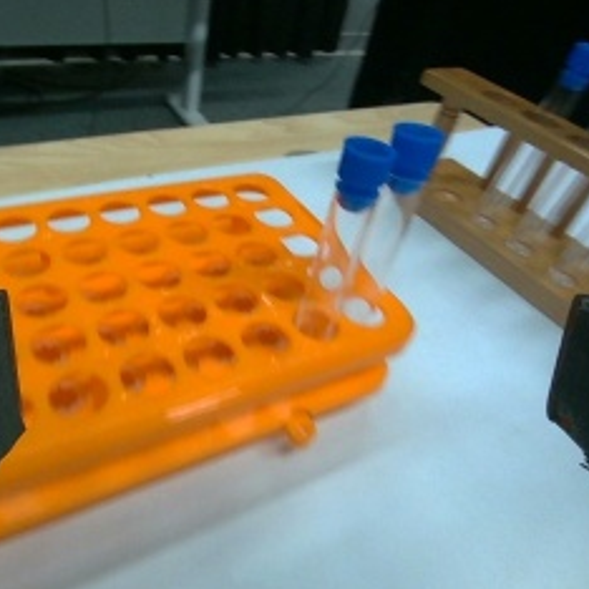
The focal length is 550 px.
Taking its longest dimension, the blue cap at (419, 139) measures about 0.021 m.
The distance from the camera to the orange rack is 0.216 m.
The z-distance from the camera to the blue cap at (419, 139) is 0.168 m.
